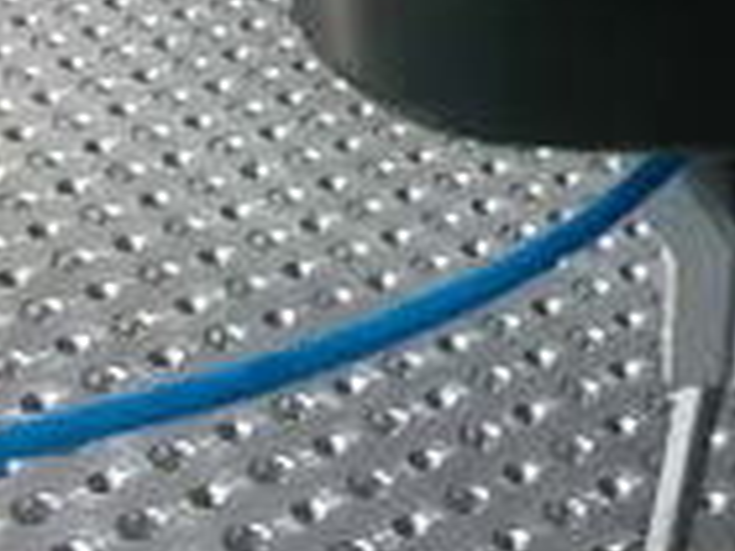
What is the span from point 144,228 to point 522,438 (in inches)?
4.43

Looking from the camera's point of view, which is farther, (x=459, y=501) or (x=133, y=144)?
(x=133, y=144)

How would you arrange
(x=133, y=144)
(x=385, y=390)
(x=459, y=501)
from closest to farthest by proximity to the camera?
(x=459, y=501)
(x=385, y=390)
(x=133, y=144)

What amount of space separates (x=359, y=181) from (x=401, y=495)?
4.66 inches

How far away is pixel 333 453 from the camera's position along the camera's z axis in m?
0.339

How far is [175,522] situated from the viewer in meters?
0.315

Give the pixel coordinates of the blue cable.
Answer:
(139, 411)

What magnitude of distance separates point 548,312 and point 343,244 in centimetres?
5.3

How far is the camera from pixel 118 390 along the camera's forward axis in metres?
0.347

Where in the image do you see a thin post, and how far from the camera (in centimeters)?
[669,516], 28.6 centimeters

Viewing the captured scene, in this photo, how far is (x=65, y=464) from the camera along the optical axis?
328 millimetres

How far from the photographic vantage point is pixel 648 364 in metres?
0.362

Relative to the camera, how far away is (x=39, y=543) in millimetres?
310

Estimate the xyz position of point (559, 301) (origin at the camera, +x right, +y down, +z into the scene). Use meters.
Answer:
(0.046, 0.006, 0.381)

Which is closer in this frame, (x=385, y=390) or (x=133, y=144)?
(x=385, y=390)

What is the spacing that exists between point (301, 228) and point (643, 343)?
0.299 feet

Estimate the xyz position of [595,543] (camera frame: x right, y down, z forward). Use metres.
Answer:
(0.045, 0.053, 0.315)

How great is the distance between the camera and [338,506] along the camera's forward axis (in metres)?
0.321

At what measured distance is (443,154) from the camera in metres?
0.433
